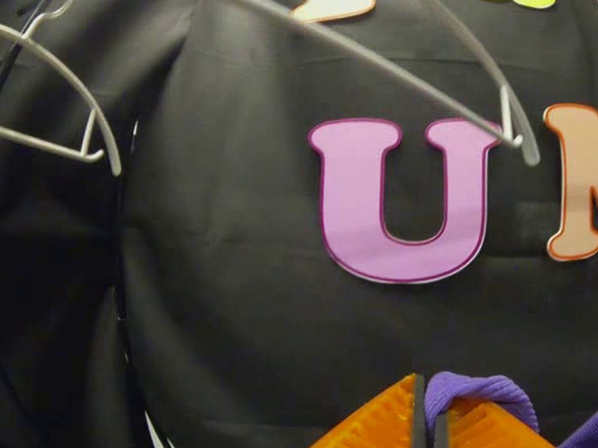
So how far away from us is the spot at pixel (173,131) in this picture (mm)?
614 mm
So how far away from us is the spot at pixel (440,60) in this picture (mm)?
522 mm
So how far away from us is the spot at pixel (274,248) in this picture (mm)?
574 mm
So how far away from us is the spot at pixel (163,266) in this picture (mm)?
599 mm
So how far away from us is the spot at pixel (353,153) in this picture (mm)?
561 mm
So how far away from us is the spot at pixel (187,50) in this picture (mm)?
619 mm
